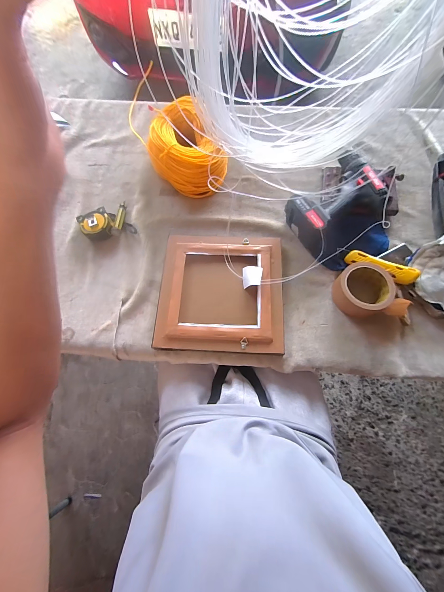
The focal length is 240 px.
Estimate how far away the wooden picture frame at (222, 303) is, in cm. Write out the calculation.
Edge pixels: (159, 295), (282, 295)
Actual size parallel to the image plane ≈ 25.3 cm
Size in pixels = 282 − 159 = 123 px
Depth = focal length × actual size ÷ size in pixels = 240 × 25.3 ÷ 123 = 49.4 cm
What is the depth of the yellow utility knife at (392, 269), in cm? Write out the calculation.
Edge pixels: (345, 257), (417, 279)
Actual size parallel to the image plane ≈ 15.3 cm
Size in pixels = √((417 − 345)² + (279 − 257)²) = 75 px
Depth = focal length × actual size ÷ size in pixels = 240 × 15.3 ÷ 75 = 49.0 cm
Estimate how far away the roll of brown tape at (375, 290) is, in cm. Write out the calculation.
Edge pixels: (332, 301), (409, 301)
Actual size parallel to the image plane ≈ 15.0 cm
Size in pixels = 409 − 332 = 77 px
Depth = focal length × actual size ÷ size in pixels = 240 × 15.0 ÷ 77 = 46.8 cm
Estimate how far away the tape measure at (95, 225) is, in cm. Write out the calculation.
Edge pixels: (76, 219), (114, 219)
Actual size parallel to the image plane ≈ 8.6 cm
Size in pixels = 114 − 76 = 38 px
Depth = focal length × actual size ÷ size in pixels = 240 × 8.6 ÷ 38 = 54.3 cm
